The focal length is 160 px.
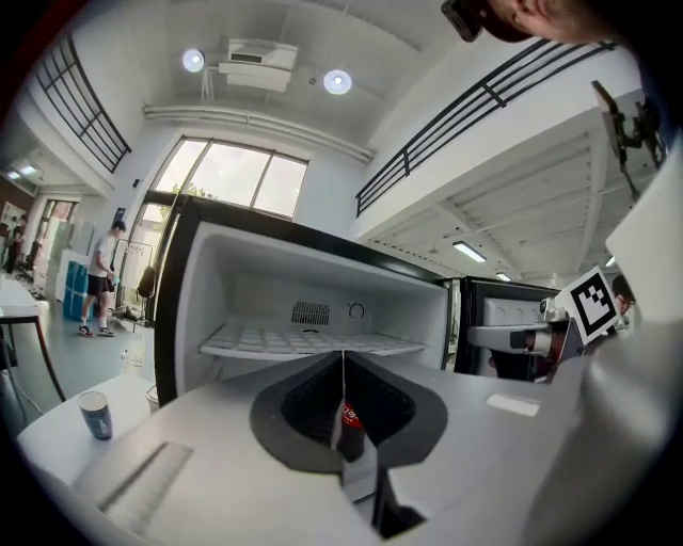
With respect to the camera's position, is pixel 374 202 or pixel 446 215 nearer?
pixel 446 215

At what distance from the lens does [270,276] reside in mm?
302

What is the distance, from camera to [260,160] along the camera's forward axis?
2.981 m

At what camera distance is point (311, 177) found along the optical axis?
311.0 centimetres

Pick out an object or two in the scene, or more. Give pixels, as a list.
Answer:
- bottle [347,426]

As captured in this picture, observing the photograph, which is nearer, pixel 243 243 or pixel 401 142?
pixel 243 243

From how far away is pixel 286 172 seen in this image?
3.180 meters

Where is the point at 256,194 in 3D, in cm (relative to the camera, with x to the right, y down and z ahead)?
(-172.2, -161.9, 289.9)

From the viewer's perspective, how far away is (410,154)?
6.462 ft

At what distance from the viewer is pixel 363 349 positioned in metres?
0.239

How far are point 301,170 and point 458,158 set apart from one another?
3227 millimetres

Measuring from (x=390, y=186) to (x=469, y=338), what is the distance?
2.656m

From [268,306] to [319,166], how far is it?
380.0cm

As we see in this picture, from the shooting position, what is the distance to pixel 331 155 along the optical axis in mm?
3328

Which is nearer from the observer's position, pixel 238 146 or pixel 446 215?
pixel 446 215

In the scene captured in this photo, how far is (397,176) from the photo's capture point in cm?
224.1

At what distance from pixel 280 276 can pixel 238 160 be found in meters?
4.141

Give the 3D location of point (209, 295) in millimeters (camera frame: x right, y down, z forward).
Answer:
(-141, 24, 145)
